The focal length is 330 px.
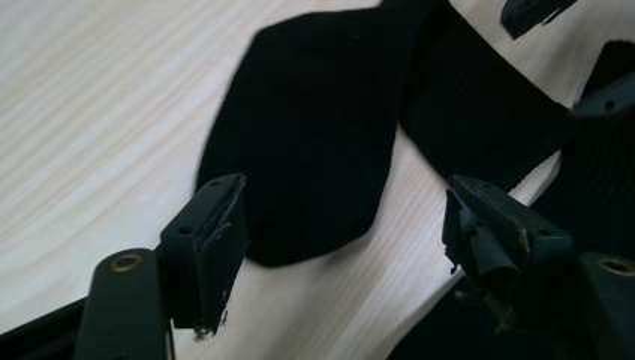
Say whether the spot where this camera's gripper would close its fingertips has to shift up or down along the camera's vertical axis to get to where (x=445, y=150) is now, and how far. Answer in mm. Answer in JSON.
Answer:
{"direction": "up", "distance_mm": 22}

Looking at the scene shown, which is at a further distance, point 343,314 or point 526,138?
point 526,138

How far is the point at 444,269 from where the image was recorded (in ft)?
0.453

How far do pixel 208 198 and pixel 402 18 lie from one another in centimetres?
15.0

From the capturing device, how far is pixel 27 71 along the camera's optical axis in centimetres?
15.7

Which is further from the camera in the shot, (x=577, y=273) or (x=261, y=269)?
(x=261, y=269)

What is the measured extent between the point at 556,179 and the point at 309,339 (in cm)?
13.5

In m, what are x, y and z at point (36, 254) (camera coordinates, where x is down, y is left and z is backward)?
(0.030, 0.113, -0.129)

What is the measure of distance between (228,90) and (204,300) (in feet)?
0.383

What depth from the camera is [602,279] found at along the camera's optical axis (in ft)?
0.184

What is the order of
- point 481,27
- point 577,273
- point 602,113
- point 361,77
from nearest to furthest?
point 577,273
point 602,113
point 361,77
point 481,27

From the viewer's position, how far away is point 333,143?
0.148 m

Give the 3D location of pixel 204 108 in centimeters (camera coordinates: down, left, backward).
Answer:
(-3.4, 5.4, -15.6)

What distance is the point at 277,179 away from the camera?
0.136 m

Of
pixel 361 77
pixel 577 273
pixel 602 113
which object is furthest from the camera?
pixel 361 77

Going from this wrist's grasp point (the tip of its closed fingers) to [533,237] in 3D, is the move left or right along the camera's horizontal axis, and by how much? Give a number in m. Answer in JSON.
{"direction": "right", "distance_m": 0.032}

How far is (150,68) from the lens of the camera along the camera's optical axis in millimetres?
162

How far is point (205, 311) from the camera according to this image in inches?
2.71

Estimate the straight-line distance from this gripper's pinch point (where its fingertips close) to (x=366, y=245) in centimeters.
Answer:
3.5

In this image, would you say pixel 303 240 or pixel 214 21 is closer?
pixel 303 240

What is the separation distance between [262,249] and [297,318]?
30 millimetres

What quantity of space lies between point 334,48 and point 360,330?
0.135m

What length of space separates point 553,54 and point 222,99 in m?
0.185

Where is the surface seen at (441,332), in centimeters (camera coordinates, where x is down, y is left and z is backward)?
(6.0, -4.9, -12.8)

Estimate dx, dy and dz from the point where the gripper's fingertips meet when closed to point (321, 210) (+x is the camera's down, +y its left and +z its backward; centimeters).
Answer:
(0.5, 0.8, -2.4)

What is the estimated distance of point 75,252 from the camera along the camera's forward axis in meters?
0.130

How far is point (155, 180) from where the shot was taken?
0.143m
